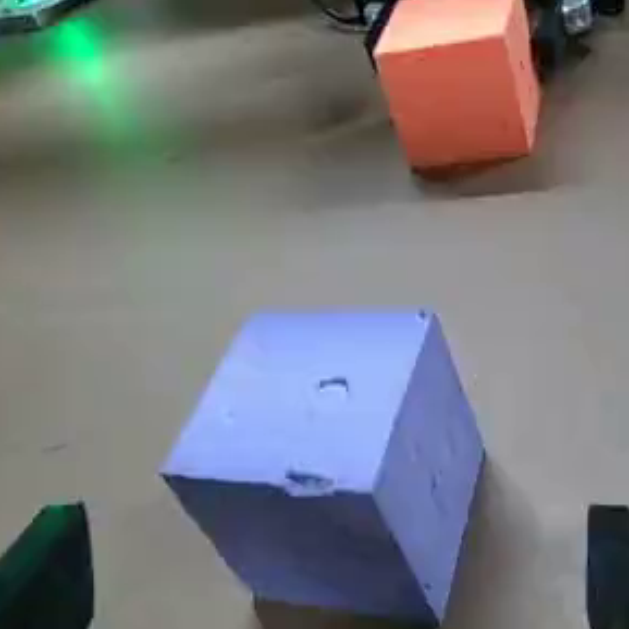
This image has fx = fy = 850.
- Which side of the orange block at [455, 64], right or left in the image, would need padding to protect it from a sideways knock against the purple block at [325, 462]?
- left
- If the orange block at [455, 64] is towed to the left on screen, is it being pulled toward the purple block at [325, 462]?
- yes
- Sorting items by how far they are from the camera, closest first, does the purple block at [325, 462] come after the orange block at [455, 64]?
- no
